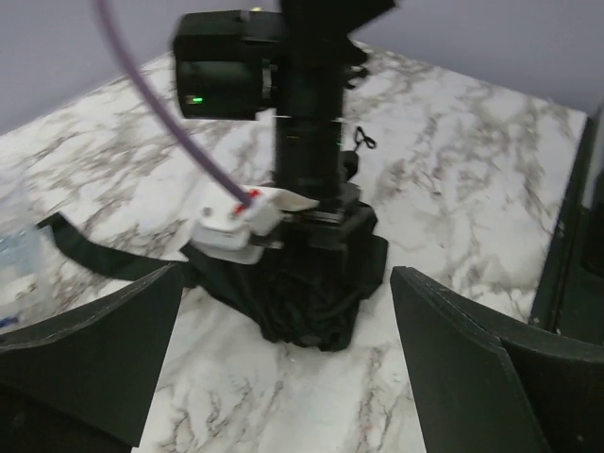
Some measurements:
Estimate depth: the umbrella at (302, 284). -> about 0.305 m
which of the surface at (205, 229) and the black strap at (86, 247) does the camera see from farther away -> the black strap at (86, 247)
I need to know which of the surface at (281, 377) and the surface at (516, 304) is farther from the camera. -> the surface at (516, 304)
